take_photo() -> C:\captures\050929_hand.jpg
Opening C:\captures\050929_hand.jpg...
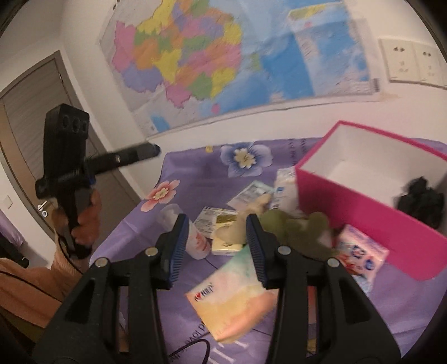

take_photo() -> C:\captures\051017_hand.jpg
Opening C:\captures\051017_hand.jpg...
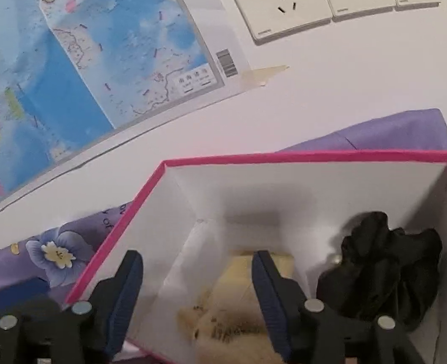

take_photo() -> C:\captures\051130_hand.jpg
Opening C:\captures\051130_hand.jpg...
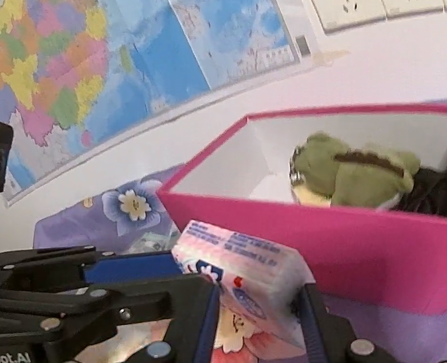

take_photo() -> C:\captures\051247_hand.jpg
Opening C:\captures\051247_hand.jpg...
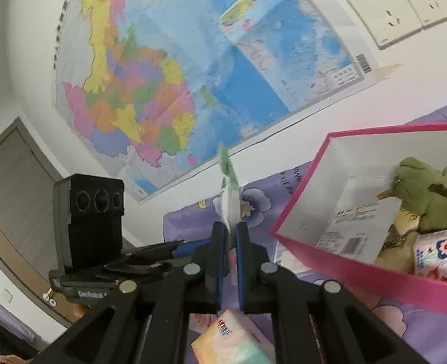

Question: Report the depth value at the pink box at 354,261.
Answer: 0.132 m

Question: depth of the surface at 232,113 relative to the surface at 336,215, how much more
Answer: 0.095 m

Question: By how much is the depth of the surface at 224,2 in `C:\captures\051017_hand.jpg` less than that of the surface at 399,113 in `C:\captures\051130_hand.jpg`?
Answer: 0.066 m

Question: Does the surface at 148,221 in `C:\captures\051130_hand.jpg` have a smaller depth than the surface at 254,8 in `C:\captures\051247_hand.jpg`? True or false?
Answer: false

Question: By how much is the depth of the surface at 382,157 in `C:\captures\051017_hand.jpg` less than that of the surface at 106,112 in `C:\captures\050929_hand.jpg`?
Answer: 0.763 m

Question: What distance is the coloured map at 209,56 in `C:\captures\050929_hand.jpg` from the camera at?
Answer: 0.357 m

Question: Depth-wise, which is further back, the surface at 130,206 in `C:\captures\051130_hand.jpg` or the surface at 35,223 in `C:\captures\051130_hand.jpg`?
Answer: the surface at 35,223 in `C:\captures\051130_hand.jpg`

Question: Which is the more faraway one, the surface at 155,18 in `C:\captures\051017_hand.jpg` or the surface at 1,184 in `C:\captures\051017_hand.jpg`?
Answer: the surface at 1,184 in `C:\captures\051017_hand.jpg`

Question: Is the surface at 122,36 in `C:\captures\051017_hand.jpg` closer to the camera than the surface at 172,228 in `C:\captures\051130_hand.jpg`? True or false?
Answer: true

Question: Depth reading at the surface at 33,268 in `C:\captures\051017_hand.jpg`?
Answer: 0.383 m

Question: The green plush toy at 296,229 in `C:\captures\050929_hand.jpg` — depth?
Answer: 0.198 m

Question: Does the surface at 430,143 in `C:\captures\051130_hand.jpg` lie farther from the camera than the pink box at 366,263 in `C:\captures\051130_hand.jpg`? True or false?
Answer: true

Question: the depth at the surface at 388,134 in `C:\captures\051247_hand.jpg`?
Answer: 0.193 m

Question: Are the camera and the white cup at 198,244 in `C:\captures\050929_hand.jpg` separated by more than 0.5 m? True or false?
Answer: false

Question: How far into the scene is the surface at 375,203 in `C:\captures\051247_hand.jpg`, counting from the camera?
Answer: 0.181 m

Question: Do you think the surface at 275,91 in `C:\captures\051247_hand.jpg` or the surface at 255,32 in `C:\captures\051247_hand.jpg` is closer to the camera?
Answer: the surface at 255,32 in `C:\captures\051247_hand.jpg`

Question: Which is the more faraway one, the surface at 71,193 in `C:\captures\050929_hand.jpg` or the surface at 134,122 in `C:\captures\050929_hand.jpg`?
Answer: the surface at 134,122 in `C:\captures\050929_hand.jpg`

